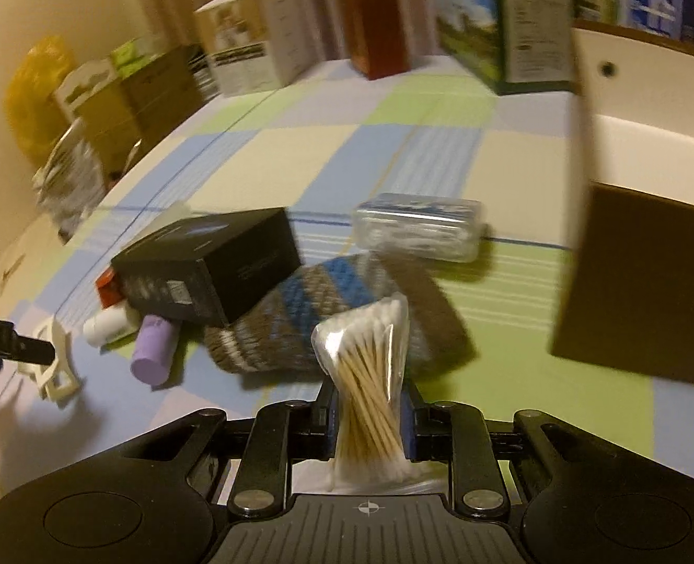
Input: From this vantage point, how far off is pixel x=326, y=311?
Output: around 20.9 centimetres
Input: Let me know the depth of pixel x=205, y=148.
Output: around 50.1 centimetres
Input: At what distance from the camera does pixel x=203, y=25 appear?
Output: around 52.6 centimetres
